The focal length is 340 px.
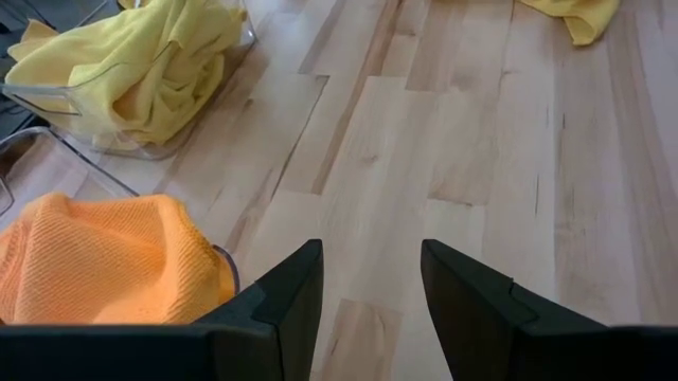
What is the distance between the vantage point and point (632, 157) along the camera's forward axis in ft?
0.834

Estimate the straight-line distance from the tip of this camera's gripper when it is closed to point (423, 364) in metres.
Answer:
0.137

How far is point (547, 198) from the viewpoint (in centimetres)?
25.1

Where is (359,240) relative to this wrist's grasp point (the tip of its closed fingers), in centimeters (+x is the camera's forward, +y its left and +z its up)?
(15.5, -0.3, -1.7)

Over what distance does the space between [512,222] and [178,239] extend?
21.7 centimetres

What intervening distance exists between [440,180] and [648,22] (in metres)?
0.268

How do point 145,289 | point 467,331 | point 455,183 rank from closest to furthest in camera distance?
point 467,331 < point 145,289 < point 455,183

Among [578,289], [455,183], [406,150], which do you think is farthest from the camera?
[406,150]

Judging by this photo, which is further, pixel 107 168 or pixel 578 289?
pixel 107 168

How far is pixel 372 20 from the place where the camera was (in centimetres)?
42.7

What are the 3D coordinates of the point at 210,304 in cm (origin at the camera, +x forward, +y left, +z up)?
(16.1, 6.2, -5.2)

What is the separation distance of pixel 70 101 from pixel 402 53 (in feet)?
1.076

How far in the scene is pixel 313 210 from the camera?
0.948 ft

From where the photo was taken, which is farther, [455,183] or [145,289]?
[455,183]

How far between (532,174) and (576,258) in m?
0.071

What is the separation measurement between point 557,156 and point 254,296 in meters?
0.279

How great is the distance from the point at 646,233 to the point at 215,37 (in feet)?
1.394

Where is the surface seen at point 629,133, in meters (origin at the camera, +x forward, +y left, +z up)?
(0.265, -0.225, 0.047)

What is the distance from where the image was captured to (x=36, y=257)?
0.548 feet

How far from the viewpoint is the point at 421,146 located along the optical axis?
301 mm

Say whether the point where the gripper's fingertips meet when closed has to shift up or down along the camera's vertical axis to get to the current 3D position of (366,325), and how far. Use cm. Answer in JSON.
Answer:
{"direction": "down", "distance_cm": 6.9}

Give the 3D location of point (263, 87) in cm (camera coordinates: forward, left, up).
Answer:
(39.8, 9.1, 12.4)

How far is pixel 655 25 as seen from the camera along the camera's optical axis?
32.2cm

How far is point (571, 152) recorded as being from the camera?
0.267m

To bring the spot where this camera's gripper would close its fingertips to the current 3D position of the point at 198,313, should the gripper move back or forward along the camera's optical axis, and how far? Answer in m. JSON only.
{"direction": "forward", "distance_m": 0.045}

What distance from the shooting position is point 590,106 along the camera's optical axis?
288mm
